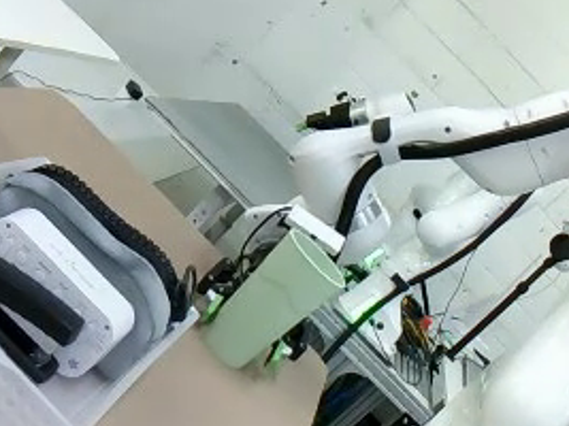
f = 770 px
> From the viewpoint of this shot, is the spot at x=216, y=73 under 170 centimetres away? Yes or no?
No
> For my depth test, please say which of the spot at x=50, y=116 and the spot at x=423, y=358 is the farther object.
The spot at x=423, y=358
> Is the spot at x=229, y=139 or is the spot at x=250, y=52 the farther one from the camera?
The spot at x=250, y=52
> Tell me how far into the scene the spot at x=348, y=348 sits, measured from the camera. (in centimetres) Roughly is fine. Write numbers in words.
Two hundred centimetres
> Checking: how far is the spot at x=216, y=73 from the spot at x=229, y=139 in centimetres? Roughly is fine. Write numbers in words.
One hundred twenty-one centimetres
> Measure the spot at x=250, y=52 to the spot at x=501, y=258, straight line. (in centimetres) Roughly is fine. Write numbers in words.
One hundred forty-nine centimetres
> What's the range from the camera to the spot at x=501, y=258 in centimetres? Roughly is fine. Write numbers in words.
Three hundred twenty-three centimetres
> Calculate the distance from the spot at x=348, y=348 to the spot at x=50, y=116. (in centimetres) Roughly is fine. Write numbers in words.
One hundred eighteen centimetres
